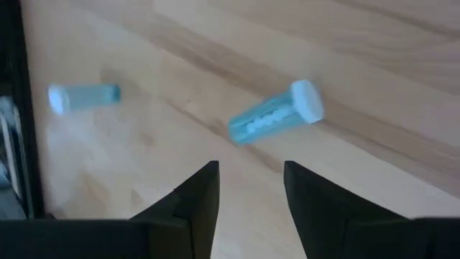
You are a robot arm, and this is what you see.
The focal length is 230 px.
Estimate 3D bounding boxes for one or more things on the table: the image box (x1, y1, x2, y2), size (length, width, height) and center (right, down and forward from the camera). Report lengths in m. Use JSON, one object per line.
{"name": "blue bottle with white cap", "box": [228, 81, 323, 145], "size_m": [0.071, 0.026, 0.026], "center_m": [0.027, -0.008, 0.163]}

